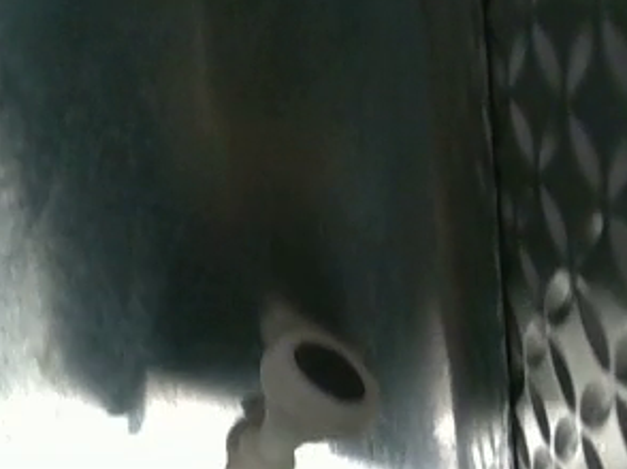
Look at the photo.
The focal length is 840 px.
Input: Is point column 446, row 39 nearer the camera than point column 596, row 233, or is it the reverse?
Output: Weighing point column 446, row 39 against point column 596, row 233 for camera distance, the nearer is point column 596, row 233.
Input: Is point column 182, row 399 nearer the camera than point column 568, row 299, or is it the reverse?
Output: Weighing point column 182, row 399 against point column 568, row 299 for camera distance, the nearer is point column 568, row 299.
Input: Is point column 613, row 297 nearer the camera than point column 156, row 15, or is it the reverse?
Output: Weighing point column 613, row 297 against point column 156, row 15 for camera distance, the nearer is point column 613, row 297.
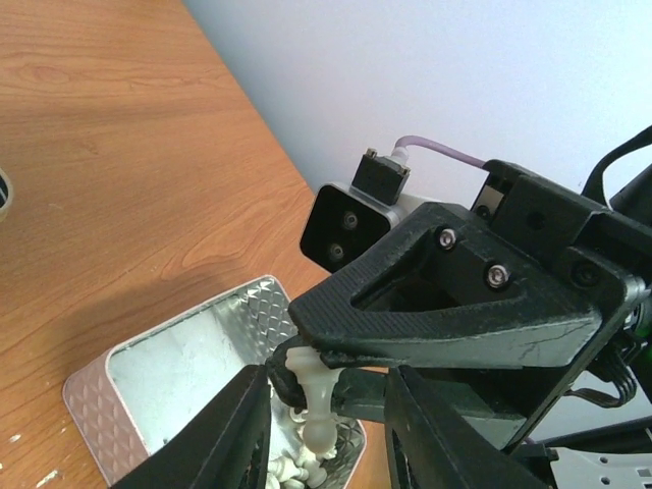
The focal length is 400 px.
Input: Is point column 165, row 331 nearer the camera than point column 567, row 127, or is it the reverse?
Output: Weighing point column 165, row 331 against point column 567, row 127 for camera distance, the nearer is point column 165, row 331.
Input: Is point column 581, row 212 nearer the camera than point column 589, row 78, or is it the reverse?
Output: Weighing point column 581, row 212 against point column 589, row 78 for camera distance, the nearer is point column 581, row 212.
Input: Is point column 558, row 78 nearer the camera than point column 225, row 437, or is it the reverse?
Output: Weighing point column 558, row 78 against point column 225, row 437 for camera distance, the nearer is point column 225, row 437.
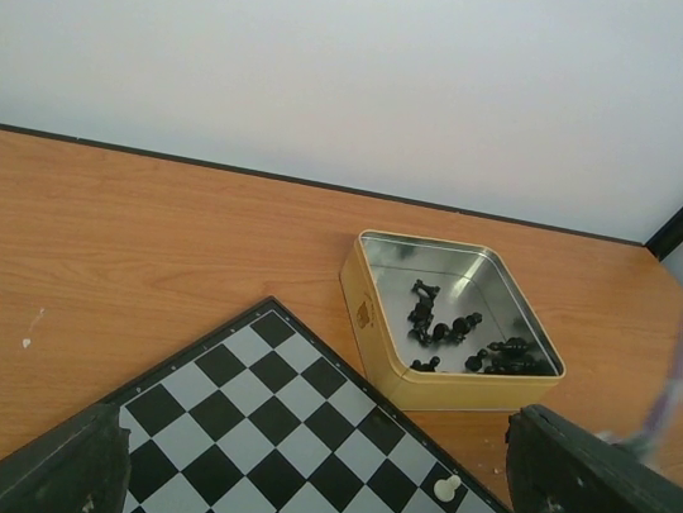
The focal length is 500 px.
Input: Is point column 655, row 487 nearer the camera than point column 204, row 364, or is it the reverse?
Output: Weighing point column 655, row 487 against point column 204, row 364 for camera distance, the nearer is point column 655, row 487.
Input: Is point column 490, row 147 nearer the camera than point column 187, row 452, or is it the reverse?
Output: Weighing point column 490, row 147 against point column 187, row 452 for camera distance, the nearer is point column 187, row 452.
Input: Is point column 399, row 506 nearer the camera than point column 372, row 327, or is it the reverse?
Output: Weighing point column 399, row 506 against point column 372, row 327 for camera distance, the nearer is point column 399, row 506.
